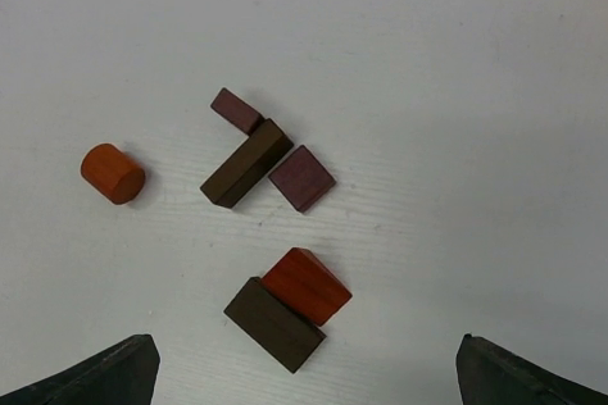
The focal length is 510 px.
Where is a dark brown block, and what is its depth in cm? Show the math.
Pixel: (272, 326)
Opposite edges: (237, 293), (309, 354)
Apparent size = sqrt((309 - 237)^2 + (354 - 293)^2) = 94 px
Actual size ≈ 5.9 cm
Distance from the camera = focal length * actual size / apparent size = 510 * 5.9 / 94 = 32.0 cm
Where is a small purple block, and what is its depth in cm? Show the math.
Pixel: (236, 109)
Opposite edges: (216, 96), (257, 127)
Apparent size = sqrt((257 - 216)^2 + (127 - 96)^2) = 51 px
Actual size ≈ 3.1 cm
Distance from the camera = focal length * actual size / apparent size = 510 * 3.1 / 51 = 31.0 cm
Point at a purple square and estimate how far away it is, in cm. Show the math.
Pixel: (300, 178)
Opposite edges: (284, 159), (319, 199)
Apparent size = sqrt((319 - 284)^2 + (199 - 159)^2) = 53 px
Actual size ≈ 3.2 cm
Distance from the camera = focal length * actual size / apparent size = 510 * 3.2 / 53 = 30.8 cm
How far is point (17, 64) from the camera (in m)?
0.354
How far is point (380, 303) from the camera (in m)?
0.313
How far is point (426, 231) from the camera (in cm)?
30.6
